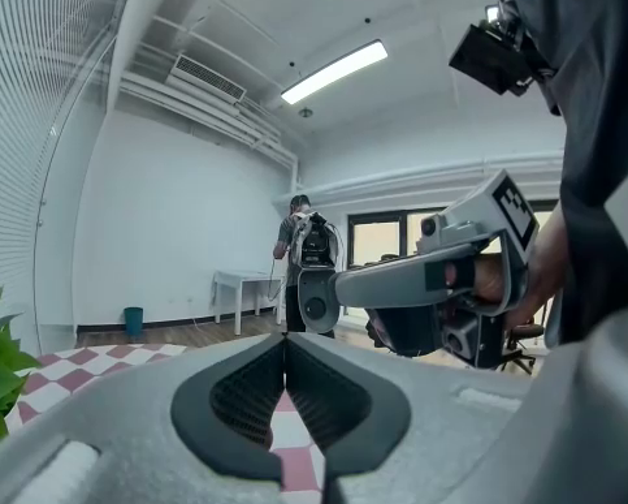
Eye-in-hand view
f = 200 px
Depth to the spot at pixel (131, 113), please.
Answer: approximately 1.44 meters
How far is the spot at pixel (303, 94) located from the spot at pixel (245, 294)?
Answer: approximately 2.92 meters
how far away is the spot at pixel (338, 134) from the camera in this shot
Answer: approximately 3.14 meters
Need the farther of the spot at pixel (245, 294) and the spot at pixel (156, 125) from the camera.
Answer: the spot at pixel (245, 294)
